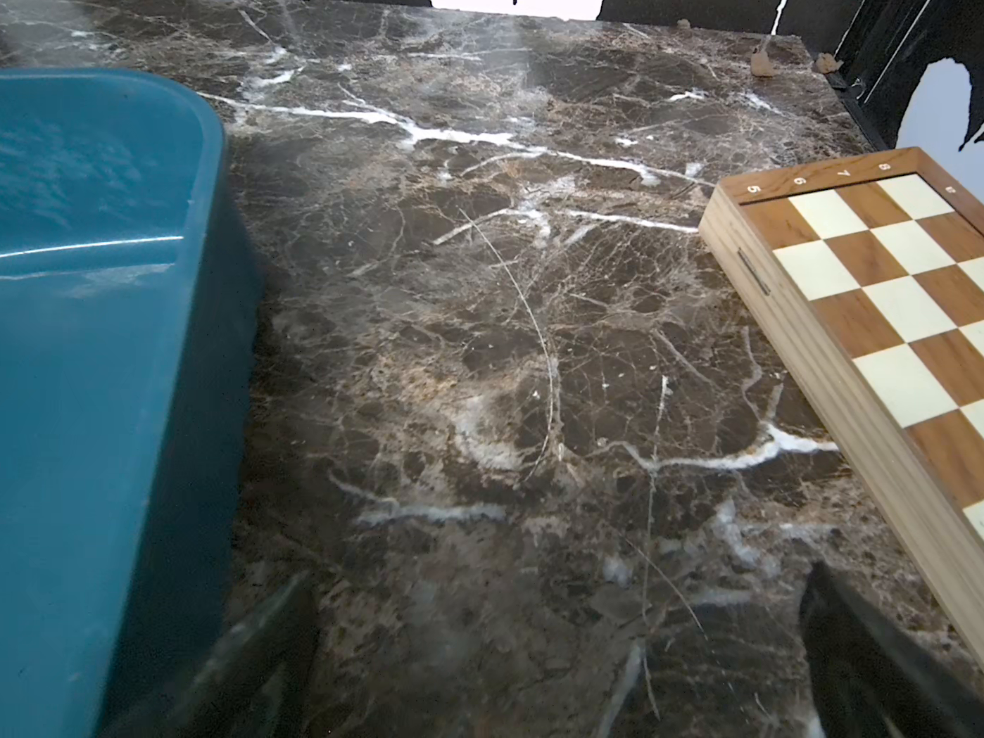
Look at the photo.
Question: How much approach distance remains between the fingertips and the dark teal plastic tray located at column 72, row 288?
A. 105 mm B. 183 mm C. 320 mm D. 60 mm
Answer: A

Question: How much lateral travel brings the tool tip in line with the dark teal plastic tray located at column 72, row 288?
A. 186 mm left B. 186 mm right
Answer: A

